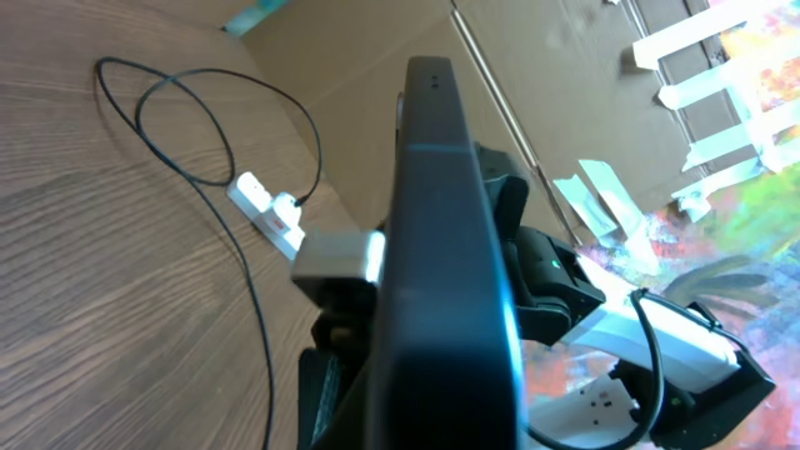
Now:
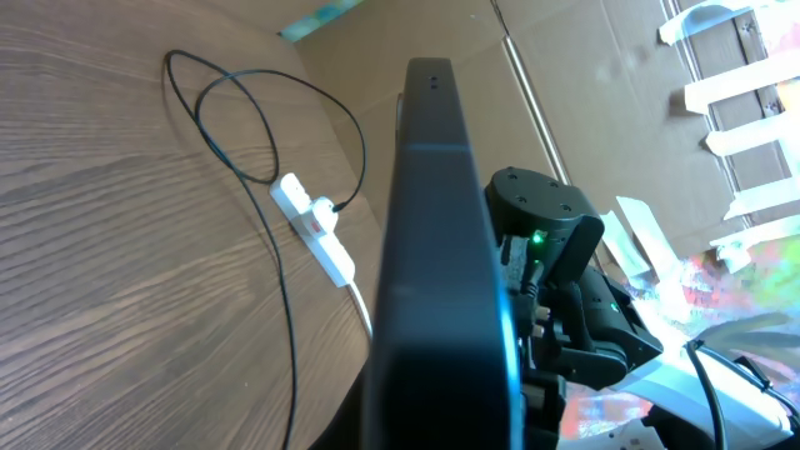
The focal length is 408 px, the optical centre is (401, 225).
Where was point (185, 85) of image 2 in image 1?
[121, 93]
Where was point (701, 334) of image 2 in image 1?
[671, 284]
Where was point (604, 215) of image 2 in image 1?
[568, 179]
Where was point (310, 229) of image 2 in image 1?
[273, 226]
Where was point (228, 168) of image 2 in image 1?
[178, 174]
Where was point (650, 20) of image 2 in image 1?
out of view
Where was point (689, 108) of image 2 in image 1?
[639, 65]
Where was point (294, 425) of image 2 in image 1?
[275, 423]
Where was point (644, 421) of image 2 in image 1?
[611, 375]
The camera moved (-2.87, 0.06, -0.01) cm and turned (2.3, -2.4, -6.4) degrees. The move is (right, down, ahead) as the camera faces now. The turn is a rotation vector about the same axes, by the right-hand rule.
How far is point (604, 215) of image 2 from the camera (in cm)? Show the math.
Match in image 1: (568, 179)
Lens distortion: small
Corrected for the turn = (568, 179) rotated by (-2.3, 2.4, 6.4) degrees = (591, 215)
Disparity in x = 591 - 604 = -13 px
Pixels from centre = 591 - 401 = 190 px
Depth = (focal length · move right - pixels from centre · move ahead) / disparity = (408 · (-2.87) - 190 · (-0.01)) / (-13) = (-1170.96 - (-1.9)) / (-13) = -1169.06 / (-13) = 89.9 cm
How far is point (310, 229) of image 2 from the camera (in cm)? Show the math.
Match in image 1: (273, 226)
Lens distortion: small
Corrected for the turn = (273, 226) rotated by (-2.3, 2.4, 6.4) degrees = (291, 229)
Disparity in x = 291 - 310 = -19 px
Pixels from centre = 291 - 401 = -110 px
Depth = (focal length · move right - pixels from centre · move ahead) / disparity = (408 · (-2.87) - (-110) · (-0.01)) / (-19) = (-1170.96 - 1.1) / (-19) = -1172.06 / (-19) = 61.7 cm
